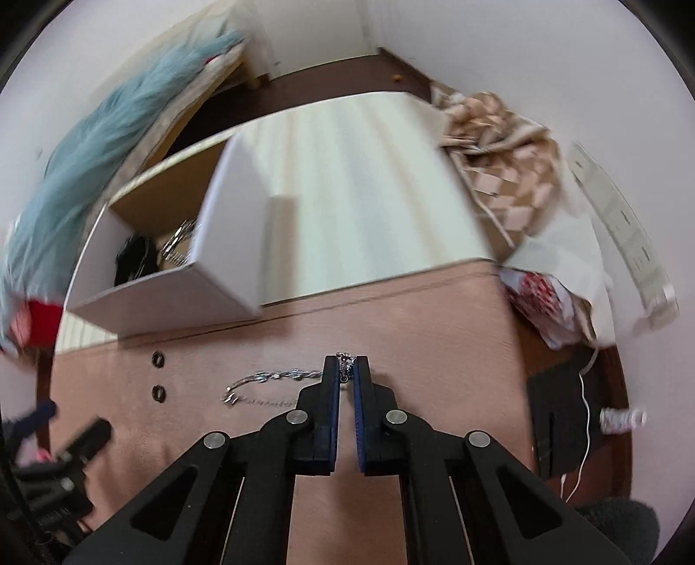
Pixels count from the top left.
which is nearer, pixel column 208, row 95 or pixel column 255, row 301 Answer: pixel column 255, row 301
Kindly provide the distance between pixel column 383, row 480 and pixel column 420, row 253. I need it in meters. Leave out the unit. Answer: 0.139
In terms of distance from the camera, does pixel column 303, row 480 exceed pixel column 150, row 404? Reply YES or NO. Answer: NO
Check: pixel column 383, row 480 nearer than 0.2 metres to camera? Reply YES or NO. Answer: YES
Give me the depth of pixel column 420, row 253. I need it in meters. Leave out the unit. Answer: 0.169
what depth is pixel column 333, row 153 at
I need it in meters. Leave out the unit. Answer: 0.234
